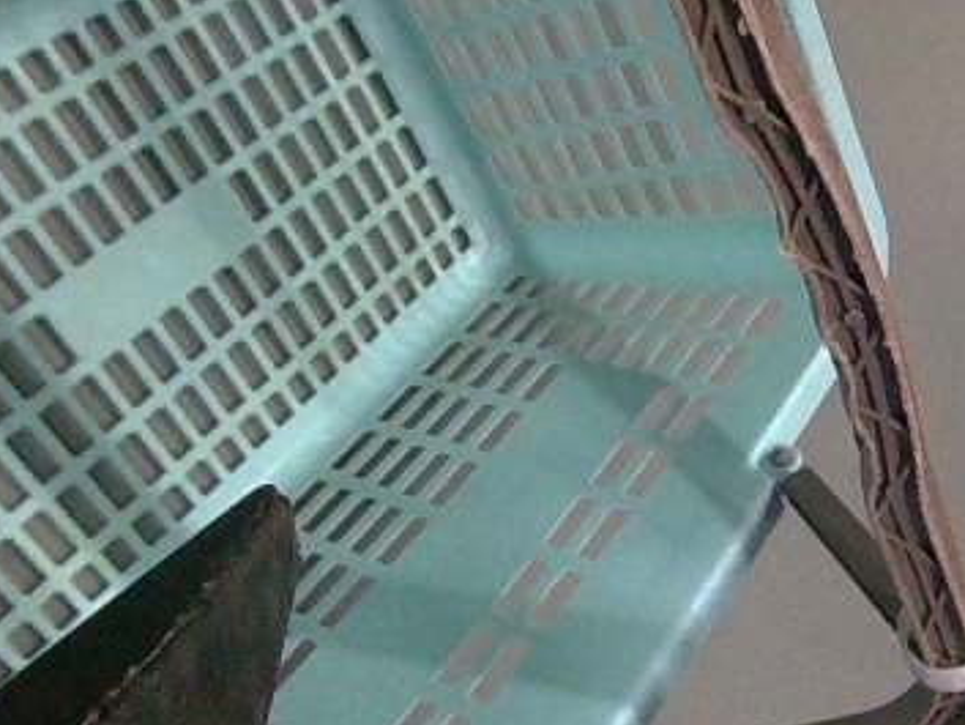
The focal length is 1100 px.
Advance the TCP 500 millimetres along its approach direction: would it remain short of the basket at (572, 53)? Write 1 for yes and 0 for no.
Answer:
0
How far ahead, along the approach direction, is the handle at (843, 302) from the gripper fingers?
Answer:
Roughly 103 millimetres.
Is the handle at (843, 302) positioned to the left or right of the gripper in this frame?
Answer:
Should be right.
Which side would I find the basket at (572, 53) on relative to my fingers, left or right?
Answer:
That's left.
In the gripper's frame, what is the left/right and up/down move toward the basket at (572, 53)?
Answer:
Move the gripper 30 millimetres left and 67 millimetres down.
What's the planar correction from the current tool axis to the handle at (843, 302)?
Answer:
To center the handle at (843, 302) on the tool axis, the gripper moves 32 millimetres right and 36 millimetres down.
